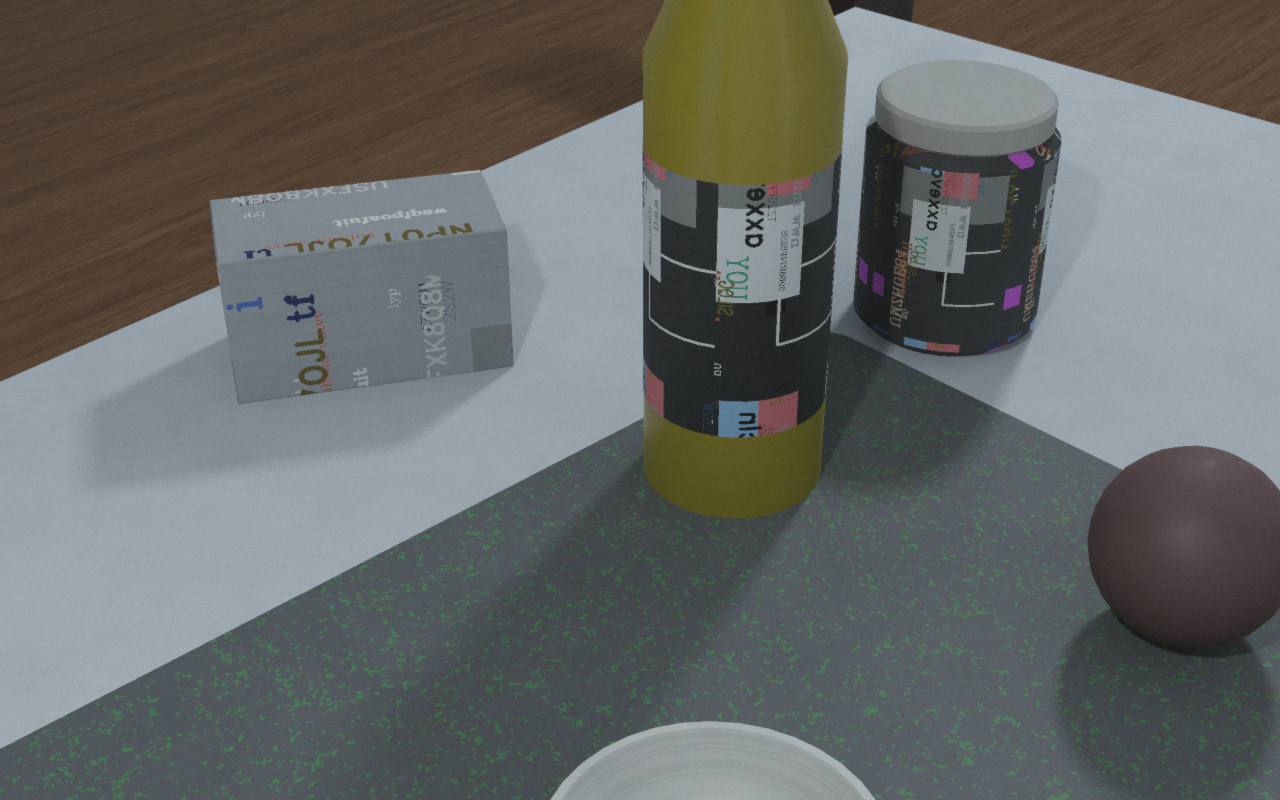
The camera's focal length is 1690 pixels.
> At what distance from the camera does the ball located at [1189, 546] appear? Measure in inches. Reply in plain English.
In this image, the depth of the ball located at [1189, 546] is roughly 23.0 in.
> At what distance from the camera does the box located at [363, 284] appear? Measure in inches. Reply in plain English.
In this image, the depth of the box located at [363, 284] is roughly 29.7 in.
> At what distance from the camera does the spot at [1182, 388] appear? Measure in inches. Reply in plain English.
In this image, the depth of the spot at [1182, 388] is roughly 30.7 in.
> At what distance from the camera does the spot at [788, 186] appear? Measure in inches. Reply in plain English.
In this image, the depth of the spot at [788, 186] is roughly 24.3 in.
